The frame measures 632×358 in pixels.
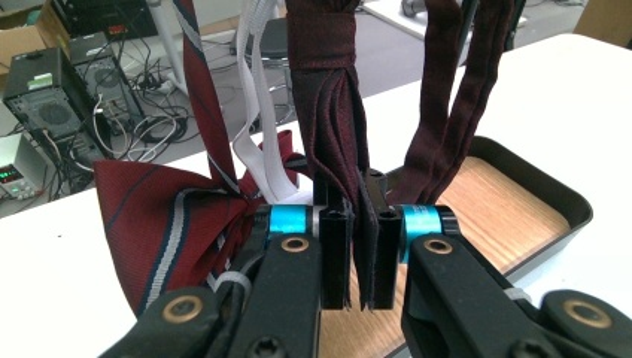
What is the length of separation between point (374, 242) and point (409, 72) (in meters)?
1.816

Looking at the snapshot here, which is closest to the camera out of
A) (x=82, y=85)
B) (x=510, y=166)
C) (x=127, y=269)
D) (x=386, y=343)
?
(x=127, y=269)

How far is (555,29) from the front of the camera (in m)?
2.067

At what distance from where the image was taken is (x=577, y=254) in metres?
0.210

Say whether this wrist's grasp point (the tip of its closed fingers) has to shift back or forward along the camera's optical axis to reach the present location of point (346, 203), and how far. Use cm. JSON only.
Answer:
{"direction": "back", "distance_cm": 2.3}

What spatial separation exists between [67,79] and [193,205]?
1.382m

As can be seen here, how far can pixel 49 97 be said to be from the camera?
105.8 cm

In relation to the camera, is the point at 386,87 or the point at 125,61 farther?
the point at 125,61

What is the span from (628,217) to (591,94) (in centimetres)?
17.6

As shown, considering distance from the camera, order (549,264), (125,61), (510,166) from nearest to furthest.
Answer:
(549,264)
(510,166)
(125,61)

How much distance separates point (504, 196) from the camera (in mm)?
236

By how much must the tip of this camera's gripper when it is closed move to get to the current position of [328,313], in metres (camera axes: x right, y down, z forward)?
(-0.002, 0.070, 0.070)

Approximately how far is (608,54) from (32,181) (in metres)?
1.614

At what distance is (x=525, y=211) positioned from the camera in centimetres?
22.6

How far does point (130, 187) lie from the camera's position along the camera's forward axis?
0.298 ft

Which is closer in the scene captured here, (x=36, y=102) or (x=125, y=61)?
(x=36, y=102)

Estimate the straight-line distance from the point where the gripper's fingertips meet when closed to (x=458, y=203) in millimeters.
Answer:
153

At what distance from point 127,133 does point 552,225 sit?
1.538 metres

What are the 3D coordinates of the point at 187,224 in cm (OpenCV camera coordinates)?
(-4.2, 1.5, 10.5)

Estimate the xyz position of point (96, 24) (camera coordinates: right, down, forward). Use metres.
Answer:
(-1.446, -1.013, 2.108)

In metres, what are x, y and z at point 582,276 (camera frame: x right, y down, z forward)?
(0.165, 0.061, 0.199)

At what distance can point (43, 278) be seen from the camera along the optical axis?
0.715 ft

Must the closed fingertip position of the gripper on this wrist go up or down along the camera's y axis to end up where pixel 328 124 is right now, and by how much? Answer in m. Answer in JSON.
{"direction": "up", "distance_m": 0.022}

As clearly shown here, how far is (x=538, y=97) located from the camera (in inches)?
13.49

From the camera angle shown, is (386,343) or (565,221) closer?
(386,343)

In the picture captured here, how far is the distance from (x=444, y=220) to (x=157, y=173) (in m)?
0.085

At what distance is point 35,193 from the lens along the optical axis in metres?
1.187
